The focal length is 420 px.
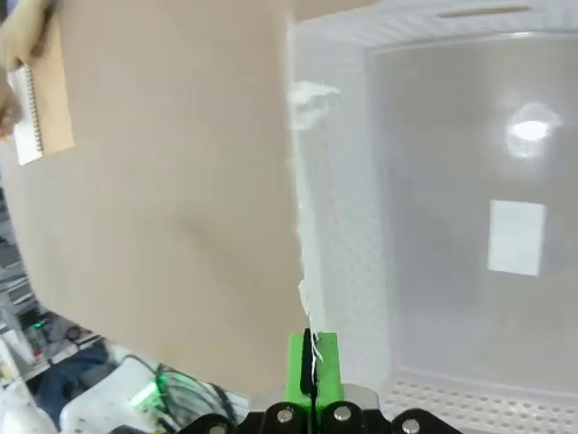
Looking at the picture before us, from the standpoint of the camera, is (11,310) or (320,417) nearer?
(320,417)

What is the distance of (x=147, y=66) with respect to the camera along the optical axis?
1.374 ft

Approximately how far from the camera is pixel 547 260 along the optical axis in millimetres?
238

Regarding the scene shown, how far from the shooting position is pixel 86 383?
248.8 centimetres

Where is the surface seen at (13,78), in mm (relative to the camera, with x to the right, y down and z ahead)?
(-529, -270, 659)

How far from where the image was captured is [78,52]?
49.8 cm

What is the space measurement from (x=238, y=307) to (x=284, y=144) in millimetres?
189

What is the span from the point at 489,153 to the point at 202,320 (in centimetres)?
37.3

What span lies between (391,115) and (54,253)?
2.363 feet

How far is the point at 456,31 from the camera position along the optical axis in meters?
0.218

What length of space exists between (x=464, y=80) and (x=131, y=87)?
356 millimetres

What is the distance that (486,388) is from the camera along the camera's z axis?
0.288 meters

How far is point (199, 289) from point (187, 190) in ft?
0.385

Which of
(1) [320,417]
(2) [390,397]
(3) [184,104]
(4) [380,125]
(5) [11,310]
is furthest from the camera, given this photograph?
(5) [11,310]

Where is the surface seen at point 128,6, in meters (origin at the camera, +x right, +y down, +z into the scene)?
(-0.182, -0.237, 0.412)

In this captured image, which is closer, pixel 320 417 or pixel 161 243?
pixel 320 417

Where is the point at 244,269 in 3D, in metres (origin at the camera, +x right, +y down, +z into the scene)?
(-0.044, 0.052, 0.417)

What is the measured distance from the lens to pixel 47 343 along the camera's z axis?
2578 millimetres

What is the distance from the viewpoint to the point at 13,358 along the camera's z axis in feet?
7.454

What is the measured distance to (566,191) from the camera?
21.9 centimetres

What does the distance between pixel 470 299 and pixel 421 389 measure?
89 mm

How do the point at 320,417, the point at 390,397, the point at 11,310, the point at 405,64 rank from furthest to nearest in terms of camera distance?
the point at 11,310, the point at 390,397, the point at 405,64, the point at 320,417

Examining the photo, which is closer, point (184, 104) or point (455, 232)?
point (455, 232)
